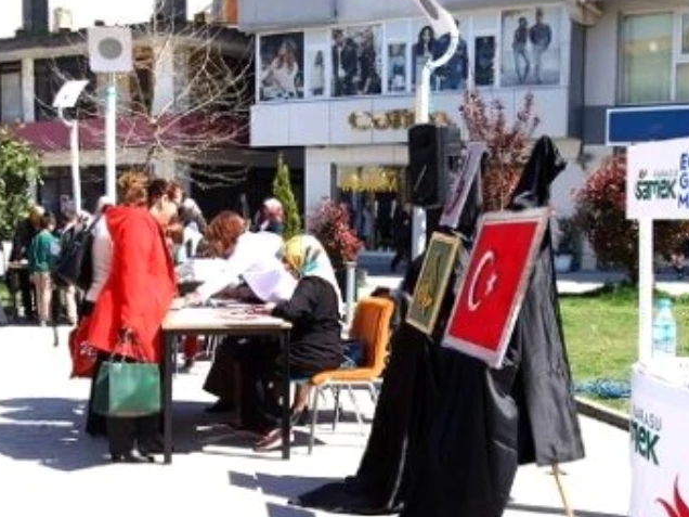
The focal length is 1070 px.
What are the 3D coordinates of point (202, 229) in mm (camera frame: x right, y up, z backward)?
(-1949, 400, -14604)

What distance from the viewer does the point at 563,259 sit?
86.3 feet

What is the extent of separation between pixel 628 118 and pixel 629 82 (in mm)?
1216

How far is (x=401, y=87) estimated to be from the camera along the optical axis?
28.8 metres

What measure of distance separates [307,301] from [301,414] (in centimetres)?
149

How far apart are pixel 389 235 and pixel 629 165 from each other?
26.3 m

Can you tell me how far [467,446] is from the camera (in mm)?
4660

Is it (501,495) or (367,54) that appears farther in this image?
(367,54)

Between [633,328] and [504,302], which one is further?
[633,328]

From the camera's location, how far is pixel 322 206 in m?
22.8

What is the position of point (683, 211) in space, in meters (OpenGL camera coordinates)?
(1.02, 0.14, -3.23)

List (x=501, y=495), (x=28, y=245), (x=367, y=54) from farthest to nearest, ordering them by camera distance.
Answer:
(x=367, y=54) → (x=28, y=245) → (x=501, y=495)

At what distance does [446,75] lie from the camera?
1121 inches

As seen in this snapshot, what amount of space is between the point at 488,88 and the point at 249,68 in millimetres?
9081

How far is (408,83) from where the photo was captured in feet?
93.6

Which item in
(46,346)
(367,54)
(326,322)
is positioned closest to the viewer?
(326,322)

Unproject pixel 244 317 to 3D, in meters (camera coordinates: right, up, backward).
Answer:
(-0.66, -0.39, -7.07)

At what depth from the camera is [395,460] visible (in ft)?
19.1

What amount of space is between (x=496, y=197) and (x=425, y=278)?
27.3ft

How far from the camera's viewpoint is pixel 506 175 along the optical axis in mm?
18341

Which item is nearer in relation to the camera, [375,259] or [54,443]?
[54,443]

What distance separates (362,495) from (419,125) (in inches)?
95.6

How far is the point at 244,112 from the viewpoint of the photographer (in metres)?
33.3
